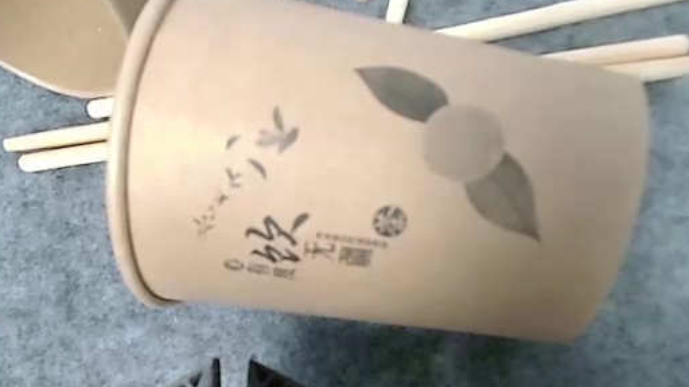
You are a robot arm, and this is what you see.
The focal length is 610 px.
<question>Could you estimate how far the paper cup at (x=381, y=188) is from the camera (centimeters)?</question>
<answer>9.1 centimeters</answer>
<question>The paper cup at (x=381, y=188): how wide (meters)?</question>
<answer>0.049 meters</answer>
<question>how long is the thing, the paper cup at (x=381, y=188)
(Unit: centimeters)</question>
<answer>8.0 centimeters</answer>
